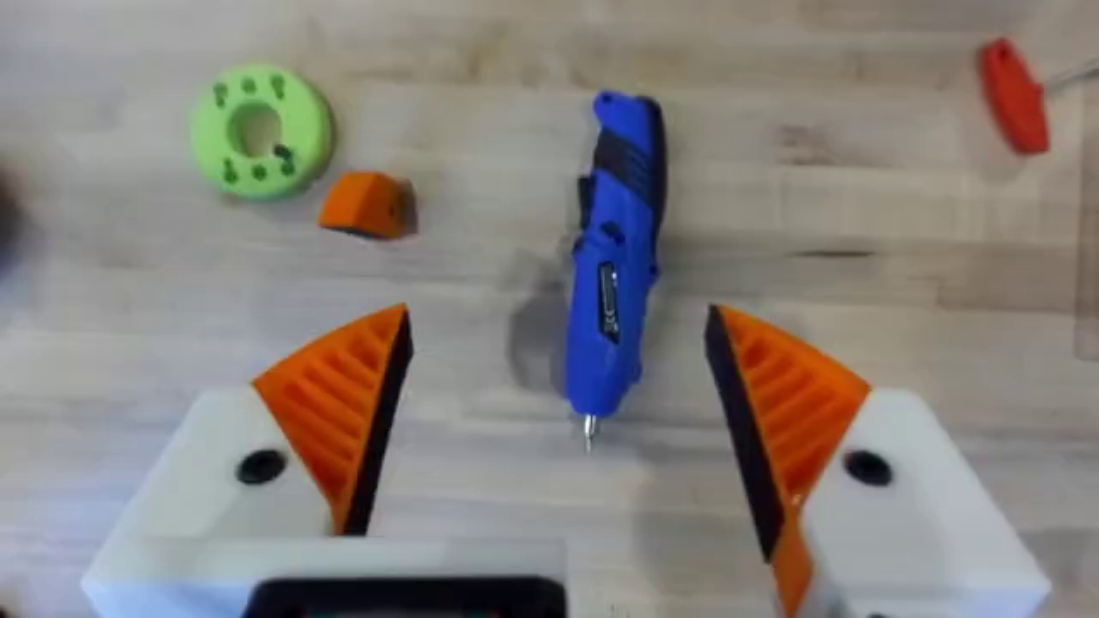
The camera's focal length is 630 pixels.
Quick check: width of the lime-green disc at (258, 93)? Roughly 0.090 meters
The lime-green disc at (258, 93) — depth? Roughly 0.405 meters
